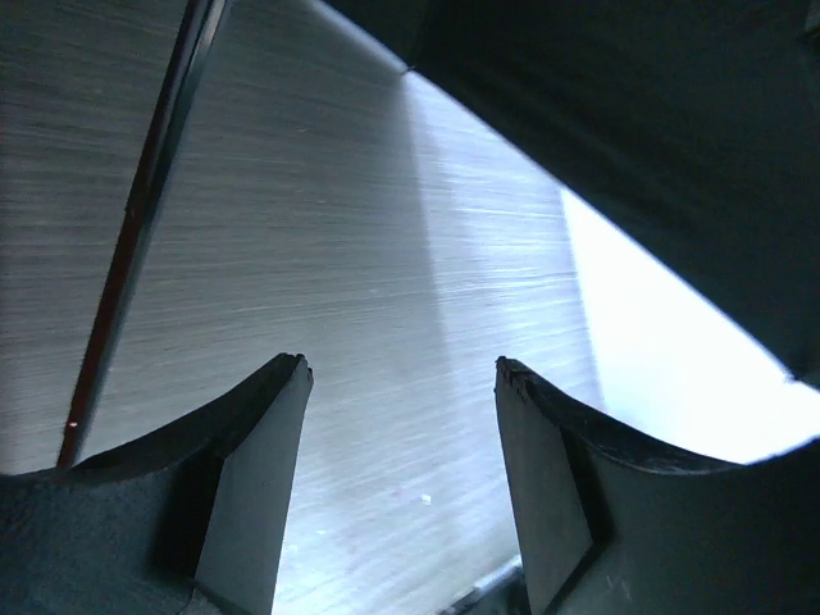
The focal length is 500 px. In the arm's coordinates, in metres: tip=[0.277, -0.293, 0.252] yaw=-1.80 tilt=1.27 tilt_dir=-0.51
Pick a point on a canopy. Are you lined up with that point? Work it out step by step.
Canopy: pixel (673, 112)
Where the gripper would land if lowered vertically: (159, 419)
Gap right in the picture: about 0.227 m
Gap up in the picture: about 0.198 m
Picture right, in the arm's axes = (cos(yaw), sin(yaw)) = (cos(-1.80), sin(-1.80)) = (-0.227, -0.974)
Picture up, in the arm's axes = (-sin(yaw), cos(yaw)) = (0.974, -0.227)
Move = gap right * picture right + gap up * picture up = 0.227 * (-0.227, -0.974) + 0.198 * (0.974, -0.227) = (0.141, -0.266) m
Goal = tip + move = (0.277, -0.293) + (0.141, -0.266) = (0.418, -0.559) m
Distance to move = sqrt(0.141^2 + (-0.266)^2) = 0.301 m
Lined up (within 0.02 m)? 0.301 >= 0.02, so no
